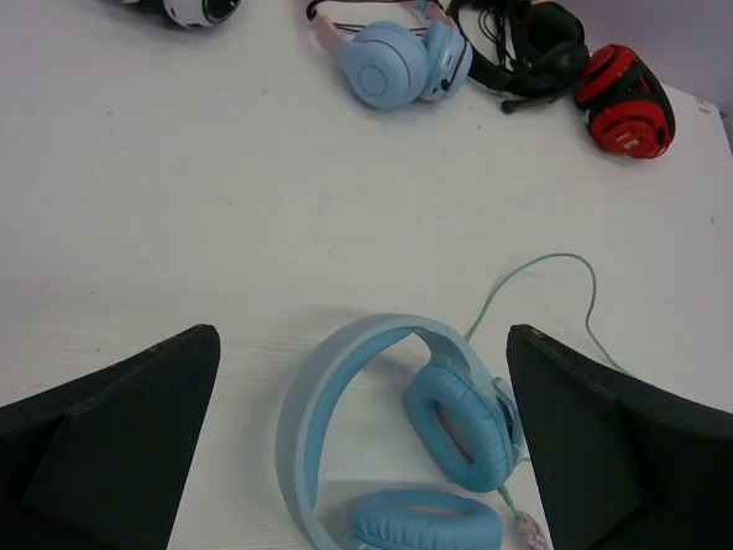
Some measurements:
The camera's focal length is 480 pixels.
- pixel x=57, y=336 distance from viewpoint: 0.35 meters
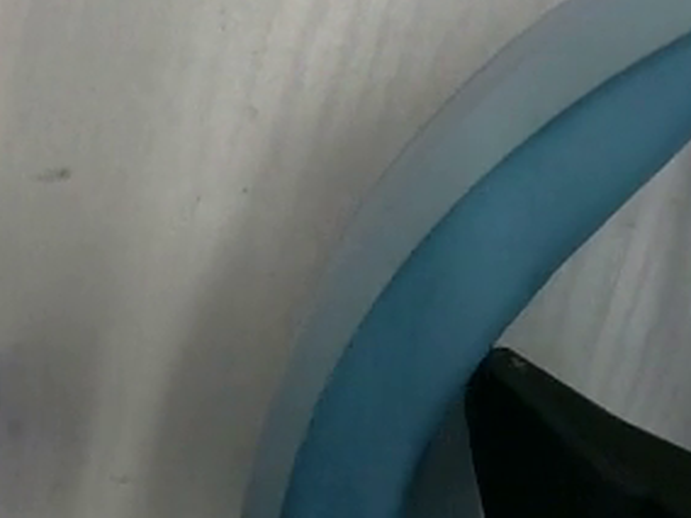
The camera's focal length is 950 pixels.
- pixel x=341, y=195 distance from viewpoint: 0.15 meters
